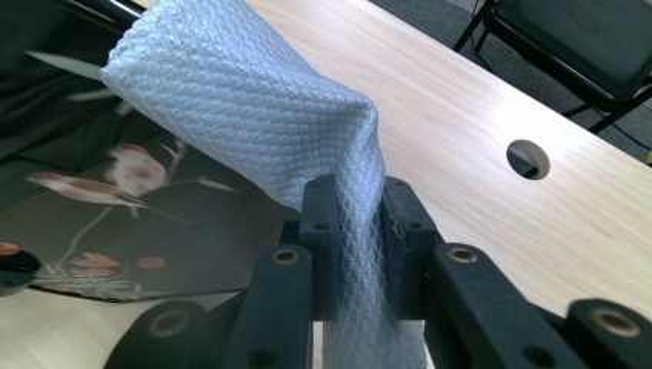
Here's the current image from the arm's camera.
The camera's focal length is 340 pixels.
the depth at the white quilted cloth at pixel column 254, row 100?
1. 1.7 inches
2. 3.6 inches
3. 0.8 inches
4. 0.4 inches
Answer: 2.
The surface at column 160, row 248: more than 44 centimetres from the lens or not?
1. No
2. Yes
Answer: 1.
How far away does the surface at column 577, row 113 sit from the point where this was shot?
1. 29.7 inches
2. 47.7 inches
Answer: 2.
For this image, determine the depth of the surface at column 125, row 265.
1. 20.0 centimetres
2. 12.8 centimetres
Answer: 1.
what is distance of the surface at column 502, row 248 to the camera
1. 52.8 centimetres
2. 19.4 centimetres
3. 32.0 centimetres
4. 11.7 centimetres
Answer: 3.
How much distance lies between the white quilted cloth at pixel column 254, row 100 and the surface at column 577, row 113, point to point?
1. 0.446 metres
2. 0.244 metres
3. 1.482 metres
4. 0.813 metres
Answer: 3.
